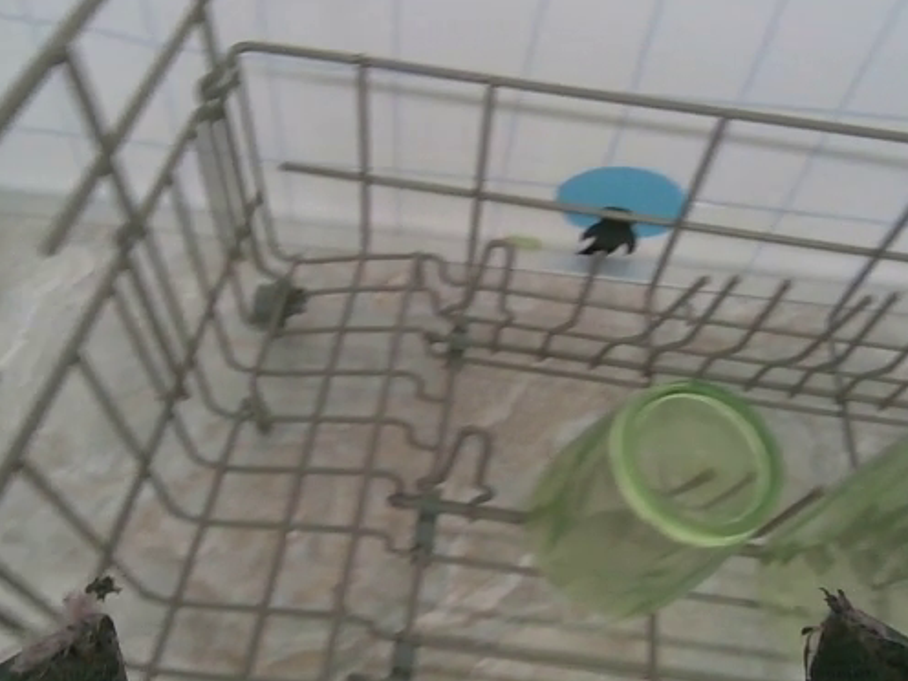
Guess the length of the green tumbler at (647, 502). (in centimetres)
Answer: ~10.8 centimetres
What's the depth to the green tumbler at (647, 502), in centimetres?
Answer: ~24.6 centimetres
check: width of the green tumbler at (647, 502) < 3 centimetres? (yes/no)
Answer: No
